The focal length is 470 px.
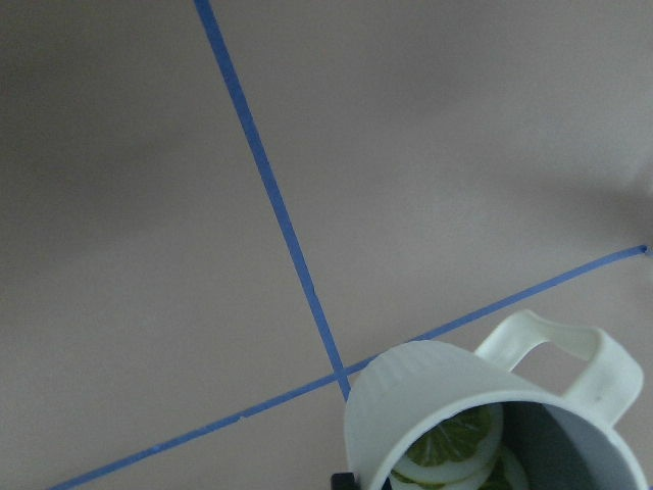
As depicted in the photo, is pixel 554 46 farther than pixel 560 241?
No

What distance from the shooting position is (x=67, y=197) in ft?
1.15

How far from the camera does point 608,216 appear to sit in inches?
18.82

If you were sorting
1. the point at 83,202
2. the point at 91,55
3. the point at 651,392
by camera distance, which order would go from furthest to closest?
the point at 651,392 > the point at 83,202 > the point at 91,55

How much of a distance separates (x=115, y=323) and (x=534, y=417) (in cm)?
32.3

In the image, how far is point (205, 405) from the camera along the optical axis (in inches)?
17.26

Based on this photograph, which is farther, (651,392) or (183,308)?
(651,392)

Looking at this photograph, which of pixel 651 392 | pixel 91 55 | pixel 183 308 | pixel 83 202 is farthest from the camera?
pixel 651 392

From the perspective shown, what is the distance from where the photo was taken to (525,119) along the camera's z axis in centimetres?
42.0

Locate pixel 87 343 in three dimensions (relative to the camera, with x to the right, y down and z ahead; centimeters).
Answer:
(-19.8, 7.9, 39.1)

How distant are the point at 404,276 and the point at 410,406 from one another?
0.28 m

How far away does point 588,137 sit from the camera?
0.44m

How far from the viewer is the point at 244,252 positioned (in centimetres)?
39.9

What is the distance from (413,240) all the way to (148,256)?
0.752 feet

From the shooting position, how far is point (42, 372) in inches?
15.34

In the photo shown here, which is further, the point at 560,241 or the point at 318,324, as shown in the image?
the point at 560,241

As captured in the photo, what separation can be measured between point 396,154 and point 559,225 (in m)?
0.19

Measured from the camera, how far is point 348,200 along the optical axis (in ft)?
1.33

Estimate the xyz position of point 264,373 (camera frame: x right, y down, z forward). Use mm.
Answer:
(-58, 117, 442)

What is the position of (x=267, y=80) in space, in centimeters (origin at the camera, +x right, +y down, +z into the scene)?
(-4.5, -12.6, 35.8)

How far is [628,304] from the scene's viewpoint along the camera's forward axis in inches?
20.70

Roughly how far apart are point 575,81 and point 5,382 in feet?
1.80

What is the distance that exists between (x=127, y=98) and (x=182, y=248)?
0.12m
